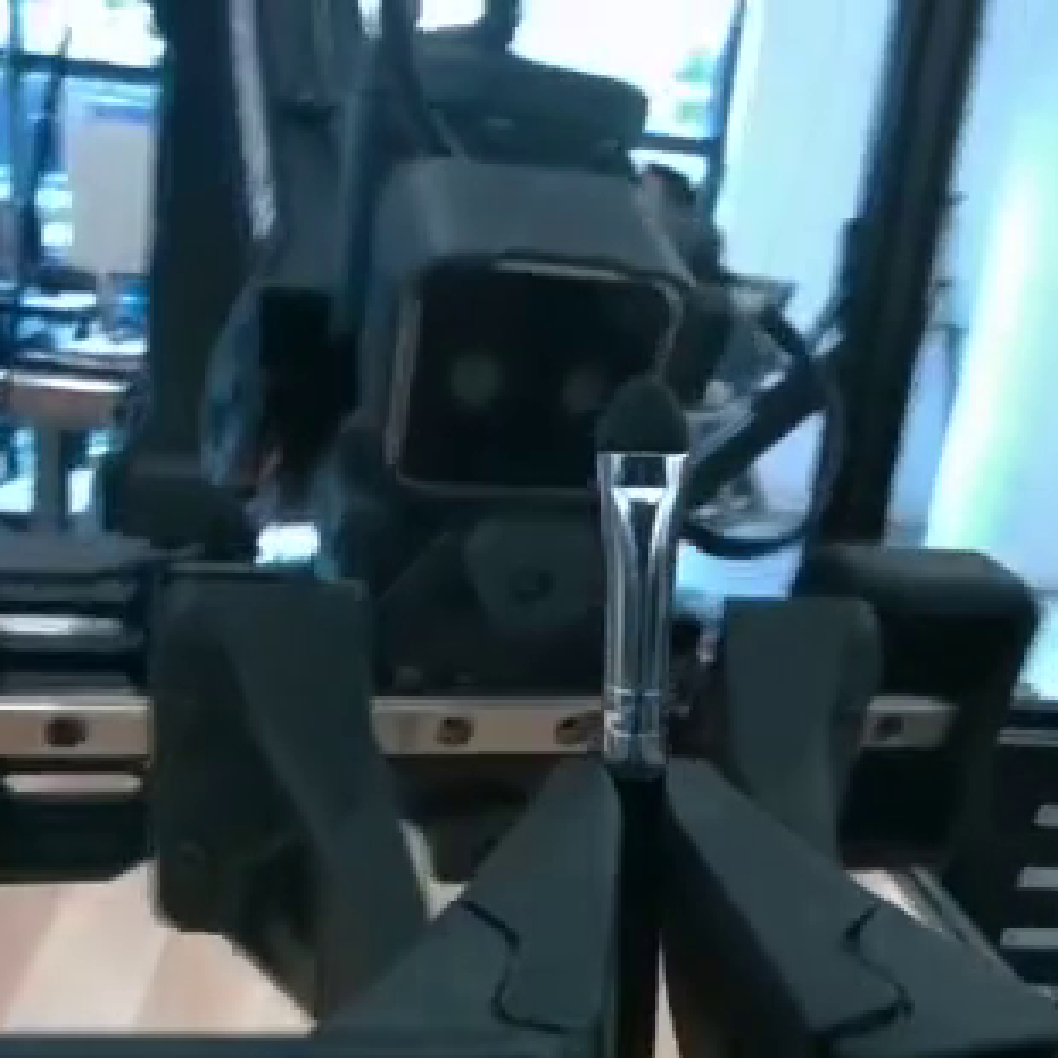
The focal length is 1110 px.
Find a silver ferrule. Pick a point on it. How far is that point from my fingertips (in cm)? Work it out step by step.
Where the fingertips would meet: pixel (642, 819), depth ≈ 11.0 cm
Silver ferrule: pixel (643, 476), depth ≈ 10.1 cm
Forward = object depth - fingertip depth = 10.1 - 11.0 = -0.9 cm
Right of the fingertips ≈ -0.1 cm
Down from the fingertips ≈ -3.3 cm
Straight-line distance = √(forward² + right² + down²) = √((-0.9)² + (-0.1)² + (-3.3)²) = 3.4 cm
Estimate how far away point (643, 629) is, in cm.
10.2
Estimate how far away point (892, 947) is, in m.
0.068
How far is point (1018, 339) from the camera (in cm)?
341.4
